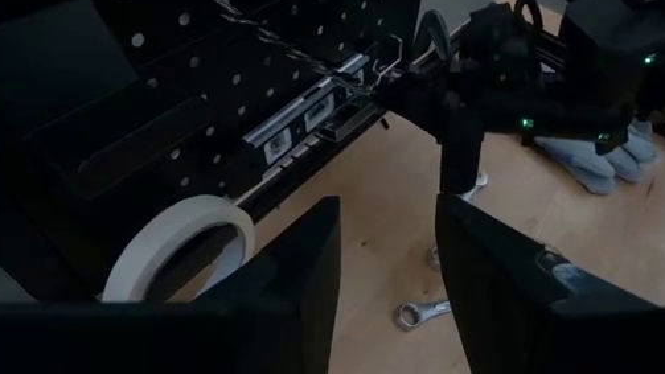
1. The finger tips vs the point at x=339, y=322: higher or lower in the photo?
higher
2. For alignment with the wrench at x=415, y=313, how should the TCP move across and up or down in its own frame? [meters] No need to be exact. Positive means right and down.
[+0.05, +0.22]
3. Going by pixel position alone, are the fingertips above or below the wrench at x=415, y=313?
above
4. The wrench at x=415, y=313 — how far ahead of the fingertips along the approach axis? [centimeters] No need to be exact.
20
